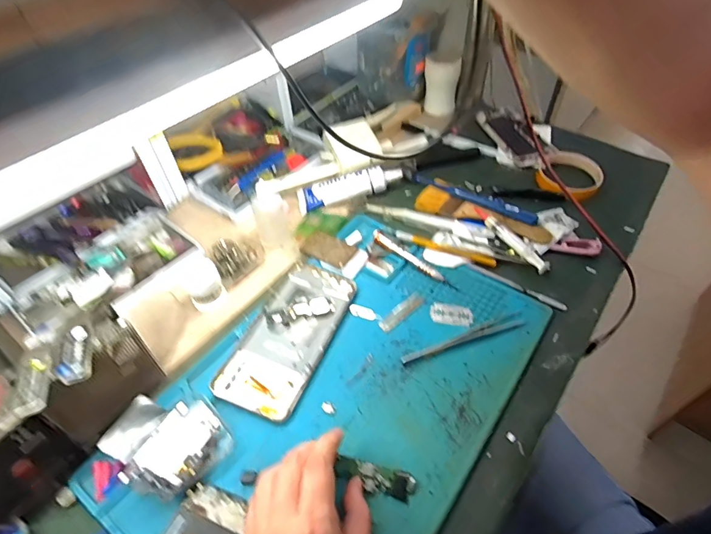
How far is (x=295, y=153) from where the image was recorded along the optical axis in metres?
0.629

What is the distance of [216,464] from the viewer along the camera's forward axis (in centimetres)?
34.9

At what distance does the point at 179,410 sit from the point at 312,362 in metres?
0.116

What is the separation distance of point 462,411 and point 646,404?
96.4 cm

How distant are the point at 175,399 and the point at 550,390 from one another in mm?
331

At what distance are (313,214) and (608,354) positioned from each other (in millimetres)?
955

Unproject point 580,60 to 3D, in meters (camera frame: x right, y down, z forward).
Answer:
(0.135, -0.123, 0.252)

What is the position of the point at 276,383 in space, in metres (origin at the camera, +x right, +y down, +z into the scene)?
(-0.070, 0.104, 0.390)

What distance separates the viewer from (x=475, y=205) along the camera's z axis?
52.3cm

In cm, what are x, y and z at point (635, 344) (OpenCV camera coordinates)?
(70.8, 19.7, 105.9)

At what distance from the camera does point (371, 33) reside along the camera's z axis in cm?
61.0

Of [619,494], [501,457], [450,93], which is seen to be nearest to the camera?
[501,457]

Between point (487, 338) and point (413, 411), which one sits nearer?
point (413, 411)

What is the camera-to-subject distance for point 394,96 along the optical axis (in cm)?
68.3

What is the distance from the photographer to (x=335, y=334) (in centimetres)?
42.6

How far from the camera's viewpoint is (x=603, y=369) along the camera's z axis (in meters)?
1.114

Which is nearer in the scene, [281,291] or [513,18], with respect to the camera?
[513,18]

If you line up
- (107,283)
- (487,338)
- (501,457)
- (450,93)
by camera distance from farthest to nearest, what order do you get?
(450,93) → (107,283) → (487,338) → (501,457)

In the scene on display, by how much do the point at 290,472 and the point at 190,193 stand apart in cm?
40.4

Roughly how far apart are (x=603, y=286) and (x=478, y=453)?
0.759 ft

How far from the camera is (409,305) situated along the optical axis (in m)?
0.446

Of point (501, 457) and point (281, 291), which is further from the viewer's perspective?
point (281, 291)

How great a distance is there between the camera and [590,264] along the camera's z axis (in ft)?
1.531
